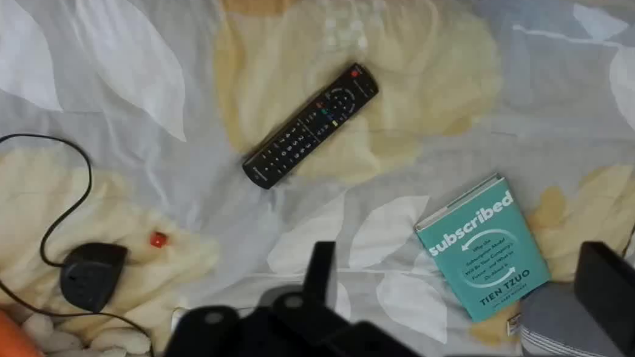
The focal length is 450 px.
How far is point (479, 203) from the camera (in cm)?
71.8
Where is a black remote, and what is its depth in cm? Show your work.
Pixel: (310, 126)
Edge pixels: (250, 178), (370, 73)
Apparent size = √((370 − 250)² + (178 − 73)²) = 159 px
Real size ≈ 21.5 cm
Depth = focal length × real size / apparent size = 450 × 21.5 / 159 = 60.8 cm
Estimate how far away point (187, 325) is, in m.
0.105
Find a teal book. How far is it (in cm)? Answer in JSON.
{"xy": [485, 253], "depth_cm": 75.9}
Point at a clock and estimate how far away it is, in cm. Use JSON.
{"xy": [93, 277], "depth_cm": 59.9}
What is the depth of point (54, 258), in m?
0.606
